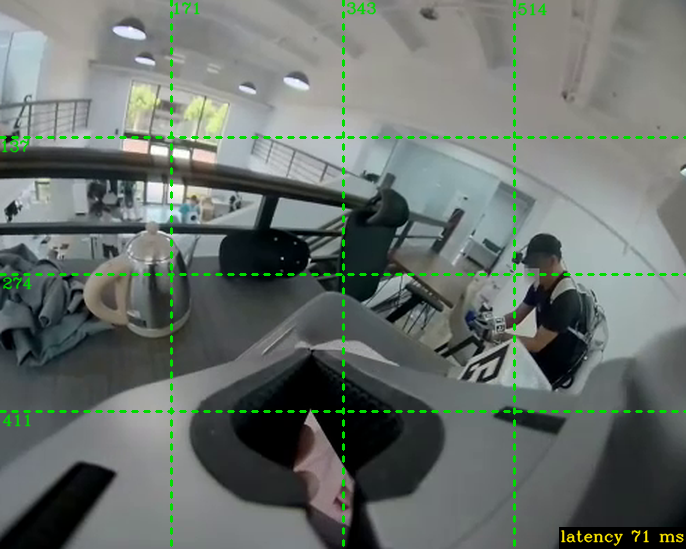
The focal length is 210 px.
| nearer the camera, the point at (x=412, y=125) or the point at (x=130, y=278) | the point at (x=130, y=278) |
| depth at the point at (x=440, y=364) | 324 millimeters |
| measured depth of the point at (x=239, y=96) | 4151 millimeters |
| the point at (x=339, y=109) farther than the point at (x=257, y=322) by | 3311 millimeters |
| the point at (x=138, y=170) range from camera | 339 millimeters |
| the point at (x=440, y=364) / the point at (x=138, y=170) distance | 789 millimeters |
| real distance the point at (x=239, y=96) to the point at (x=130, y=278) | 6854 millimeters |
